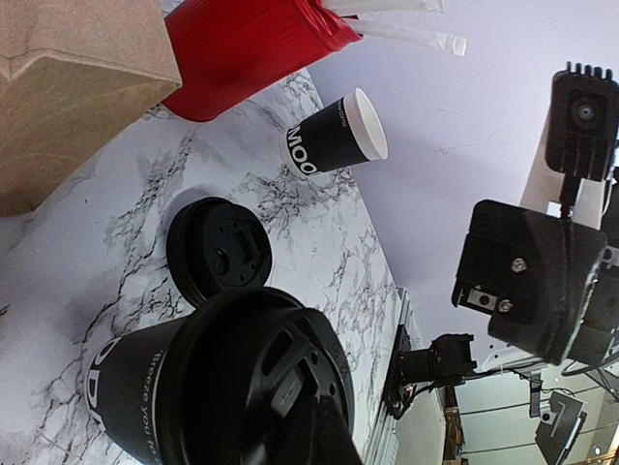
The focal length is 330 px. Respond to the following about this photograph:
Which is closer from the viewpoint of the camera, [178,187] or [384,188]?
[178,187]

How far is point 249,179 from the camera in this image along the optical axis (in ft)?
1.024

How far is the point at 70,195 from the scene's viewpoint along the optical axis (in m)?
0.150

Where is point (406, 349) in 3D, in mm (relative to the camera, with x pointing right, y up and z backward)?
(187, -225, -626)

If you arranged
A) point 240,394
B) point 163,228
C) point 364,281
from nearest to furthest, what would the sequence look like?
point 240,394
point 163,228
point 364,281

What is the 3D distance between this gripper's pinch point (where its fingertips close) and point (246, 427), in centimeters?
3.0

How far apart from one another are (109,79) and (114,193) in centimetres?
13.7

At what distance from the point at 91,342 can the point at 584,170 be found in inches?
10.47

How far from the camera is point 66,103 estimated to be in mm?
63

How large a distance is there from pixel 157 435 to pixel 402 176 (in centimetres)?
63.0

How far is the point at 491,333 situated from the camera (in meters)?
0.137

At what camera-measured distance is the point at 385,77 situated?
57.0 cm

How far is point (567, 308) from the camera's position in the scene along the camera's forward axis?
8.0cm

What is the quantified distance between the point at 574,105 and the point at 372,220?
584 millimetres

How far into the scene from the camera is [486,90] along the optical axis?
51.2cm

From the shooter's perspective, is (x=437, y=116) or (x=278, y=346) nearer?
(x=278, y=346)

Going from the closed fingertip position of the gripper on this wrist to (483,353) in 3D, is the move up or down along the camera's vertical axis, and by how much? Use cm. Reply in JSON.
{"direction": "down", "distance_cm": 13.1}

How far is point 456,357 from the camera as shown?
1.581 feet

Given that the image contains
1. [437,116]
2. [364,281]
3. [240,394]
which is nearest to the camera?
[240,394]

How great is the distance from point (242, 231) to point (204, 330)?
0.162m

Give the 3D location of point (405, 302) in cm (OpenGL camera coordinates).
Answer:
(20.7, -14.6, -72.2)

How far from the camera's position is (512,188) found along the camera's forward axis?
56.7cm

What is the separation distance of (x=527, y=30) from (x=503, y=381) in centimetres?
320.0

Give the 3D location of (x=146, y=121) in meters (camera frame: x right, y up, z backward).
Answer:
(-0.126, 0.087, -0.211)

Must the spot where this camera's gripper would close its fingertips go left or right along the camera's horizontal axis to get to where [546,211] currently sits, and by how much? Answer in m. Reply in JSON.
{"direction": "right", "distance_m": 0.127}

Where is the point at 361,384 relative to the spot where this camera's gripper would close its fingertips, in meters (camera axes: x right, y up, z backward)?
(0.061, -0.144, -0.321)

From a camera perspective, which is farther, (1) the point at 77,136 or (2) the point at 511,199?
(2) the point at 511,199
